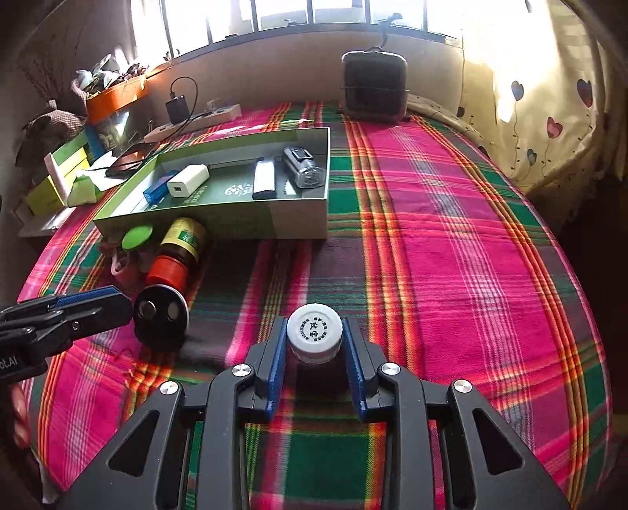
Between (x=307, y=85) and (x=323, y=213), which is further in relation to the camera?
(x=307, y=85)

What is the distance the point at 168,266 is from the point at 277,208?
0.081 metres

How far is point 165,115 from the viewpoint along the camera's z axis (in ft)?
1.805

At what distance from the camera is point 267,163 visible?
0.779 ft

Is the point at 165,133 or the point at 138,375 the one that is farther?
the point at 165,133

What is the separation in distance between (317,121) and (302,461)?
44.1 cm

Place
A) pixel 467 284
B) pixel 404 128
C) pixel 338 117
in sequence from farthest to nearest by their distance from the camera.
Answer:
pixel 338 117, pixel 404 128, pixel 467 284

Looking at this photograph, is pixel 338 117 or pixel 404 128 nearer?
pixel 404 128

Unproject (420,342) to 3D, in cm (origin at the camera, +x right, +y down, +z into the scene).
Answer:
(5.9, 4.3, 11.8)

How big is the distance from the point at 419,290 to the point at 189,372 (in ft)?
0.480

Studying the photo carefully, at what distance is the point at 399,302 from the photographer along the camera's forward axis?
5.34 inches

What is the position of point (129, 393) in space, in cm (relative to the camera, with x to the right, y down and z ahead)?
(-11.5, 8.1, 10.2)

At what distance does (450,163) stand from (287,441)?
32.3 cm

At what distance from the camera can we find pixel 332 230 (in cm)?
18.0

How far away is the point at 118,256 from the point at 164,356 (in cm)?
11.1

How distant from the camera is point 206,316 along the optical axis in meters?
0.139

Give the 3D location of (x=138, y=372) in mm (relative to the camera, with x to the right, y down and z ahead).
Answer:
(-110, 69, 112)

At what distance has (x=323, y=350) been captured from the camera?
104mm

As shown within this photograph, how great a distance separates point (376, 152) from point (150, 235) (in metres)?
0.262

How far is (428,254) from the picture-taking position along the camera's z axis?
0.158 metres

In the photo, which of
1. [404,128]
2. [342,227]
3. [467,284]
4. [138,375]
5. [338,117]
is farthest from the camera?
[338,117]

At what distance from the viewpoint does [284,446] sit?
0.089 meters

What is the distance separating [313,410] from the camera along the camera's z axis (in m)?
0.101
